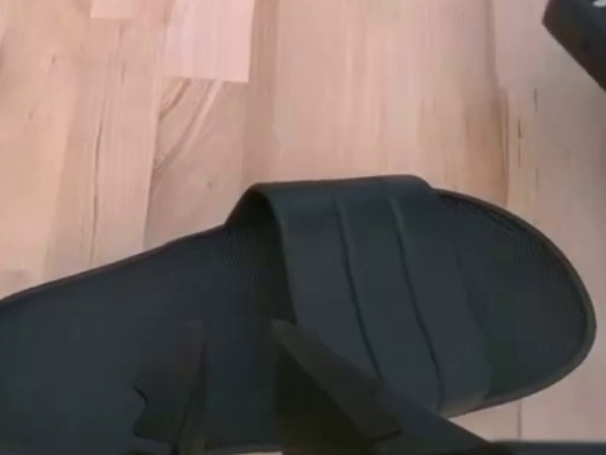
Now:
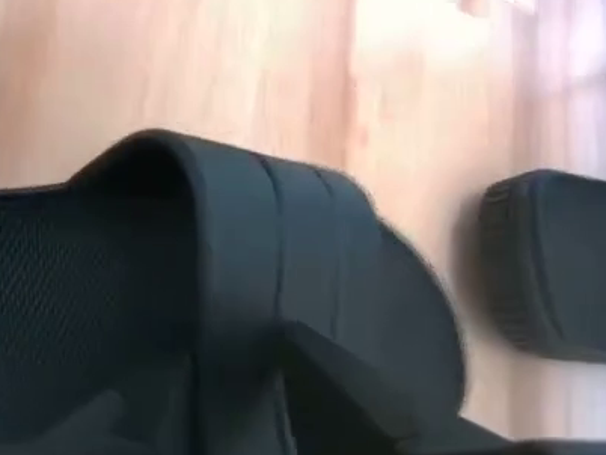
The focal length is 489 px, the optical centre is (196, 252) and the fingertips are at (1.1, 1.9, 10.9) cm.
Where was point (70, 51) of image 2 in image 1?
[286, 122]
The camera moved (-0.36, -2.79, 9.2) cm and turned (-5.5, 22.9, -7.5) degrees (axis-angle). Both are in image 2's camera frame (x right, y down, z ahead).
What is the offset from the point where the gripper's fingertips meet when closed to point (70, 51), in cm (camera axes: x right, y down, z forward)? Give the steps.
In image 1: (286, 122)
Lens distortion: small
Corrected for the turn = (286, 122) rotated by (5.5, -22.9, 7.5) degrees = (108, 70)
Parallax in x = 108 - 70 = 38 px
Pixels from centre = 108 - 196 = -88 px
Depth = (focal length * move right - pixels from centre * move ahead) / parallax = (489 * (-0.36) - (-88) * 9.2) / 38 = (-176.04 - (-809.6)) / 38 = 633.56 / 38 = 16.7 cm
Right of the camera = (x - centre x) * depth / focal length = (70 - 196) * 16.7 / 489 = -4.3 cm
Down from the camera = (y - centre y) * depth / focal length = (51 - 252) * 16.7 / 489 = -6.9 cm
From the fingertips = (right, down, depth) - fingertips = (-4.3, -6.9, 16.7) - (1.1, 1.9, 10.9) = (-5.4, -8.8, 5.8) cm
Between the fingers? no
